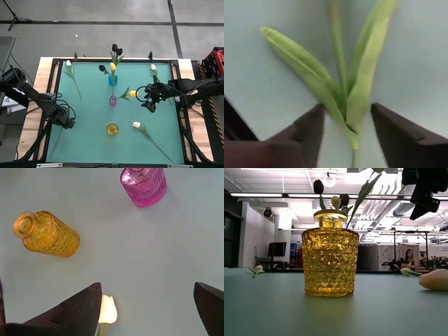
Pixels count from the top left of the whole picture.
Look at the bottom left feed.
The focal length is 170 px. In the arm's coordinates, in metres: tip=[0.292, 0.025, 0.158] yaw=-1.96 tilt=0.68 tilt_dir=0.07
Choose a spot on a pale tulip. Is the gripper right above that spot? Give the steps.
Pale tulip: pixel (107, 310)
Going straight down, the gripper lands at: (177, 296)
Offset right in the image ≈ -0.112 m
Offset up in the image ≈ -0.021 m
Image right, in the arm's axes = (cos(yaw), sin(yaw)) = (cos(-1.96), sin(-1.96)) = (-0.379, -0.925)
Image up, in the arm's axes = (-sin(yaw), cos(yaw)) = (0.925, -0.379)
Move = offset right × image right + offset up × image up = -0.112 × (-0.379, -0.925) + (-0.021) × (0.925, -0.379) = (0.023, 0.112) m
Target = tip + move = (0.292, 0.025) + (0.023, 0.112) = (0.315, 0.137) m
Length of the move = √(0.023² + 0.112²) = 0.114 m
Lined up (within 0.02 m)? 0.114 ≥ 0.02, so no
